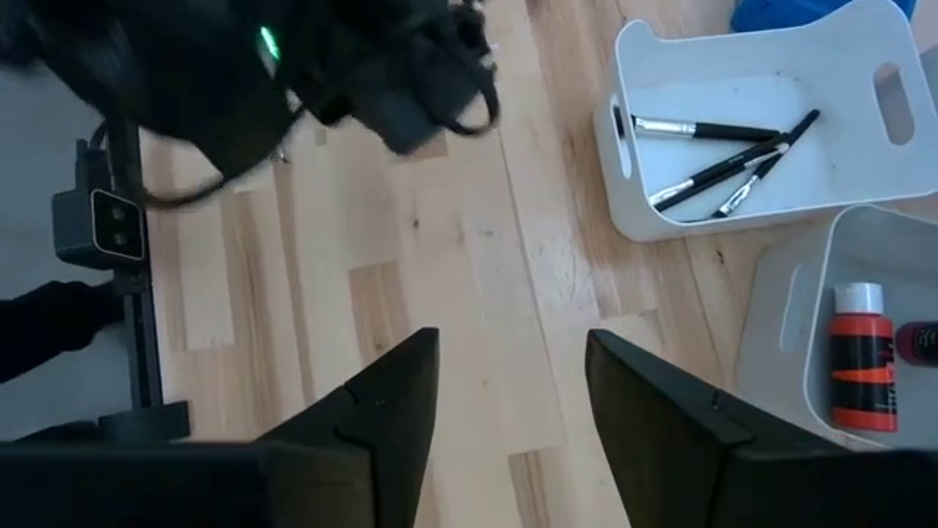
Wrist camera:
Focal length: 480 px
**Which half of a mirrored copy of this photo contains the red bottle at [861, 329], right or left?**
left

**Which side should I shove the cap at [858, 295] from, left or right, so it slides out of the frame across the closer side edge?**
left

